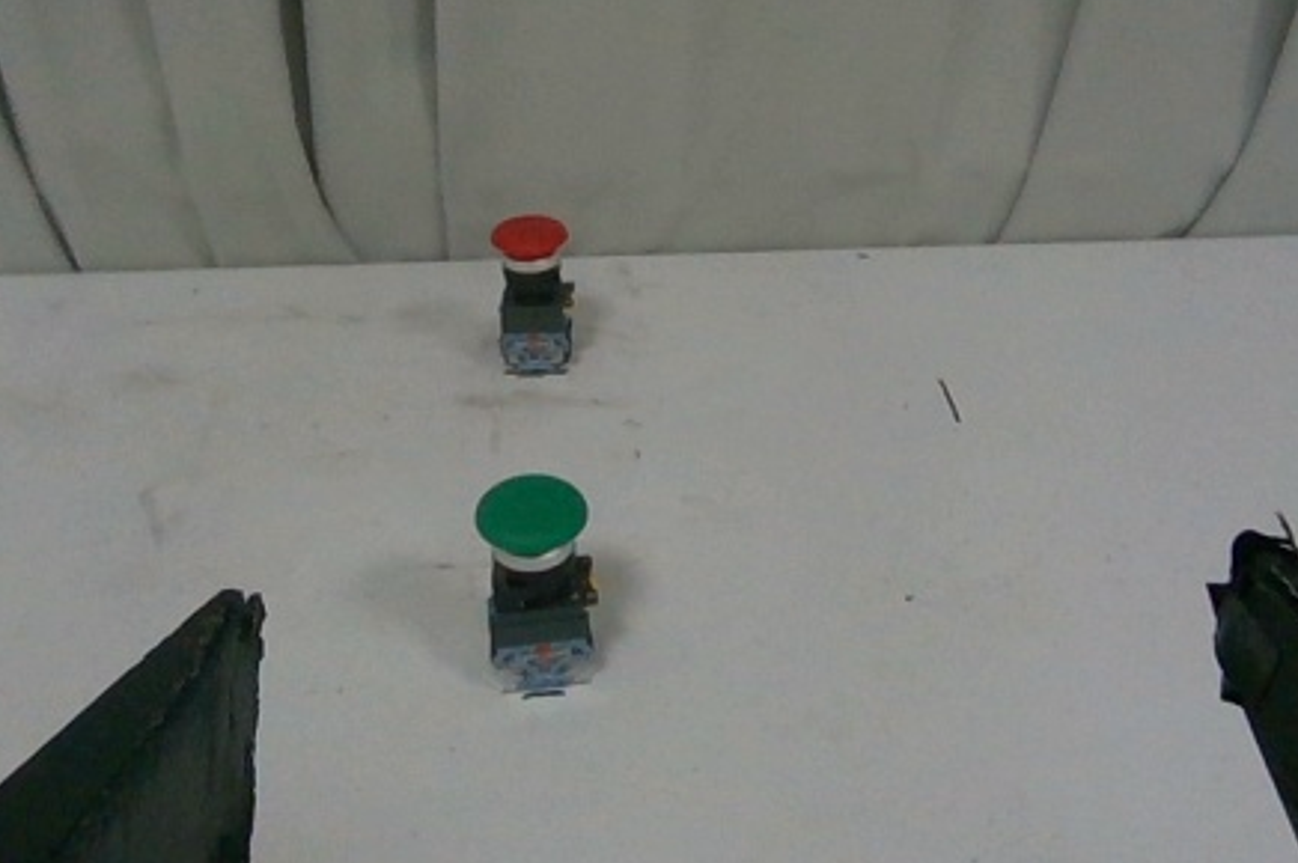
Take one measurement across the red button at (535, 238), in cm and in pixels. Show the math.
Real span: about 3.6 cm
Edges: (492, 238), (567, 238)
Span in the image = 567 - 492 = 75 px
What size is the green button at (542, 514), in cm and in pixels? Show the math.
Real span: about 3.7 cm
Edges: (477, 514), (587, 514)
Span in the image = 587 - 477 = 110 px
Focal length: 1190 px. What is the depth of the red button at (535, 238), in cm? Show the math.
Depth = focal length * real span / span in the image = 1190 * 3.6 / 75 = 57.1 cm
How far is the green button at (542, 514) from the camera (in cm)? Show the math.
Depth = focal length * real span / span in the image = 1190 * 3.7 / 110 = 40.0 cm
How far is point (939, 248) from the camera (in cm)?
70.7
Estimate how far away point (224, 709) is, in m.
0.091
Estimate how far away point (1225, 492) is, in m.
0.513
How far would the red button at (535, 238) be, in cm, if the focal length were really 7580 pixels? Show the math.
Depth = focal length * real span / span in the image = 7580 * 3.6 / 75 = 363.8 cm
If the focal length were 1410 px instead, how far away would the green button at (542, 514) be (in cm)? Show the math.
Depth = focal length * real span / span in the image = 1410 * 3.7 / 110 = 47.4 cm
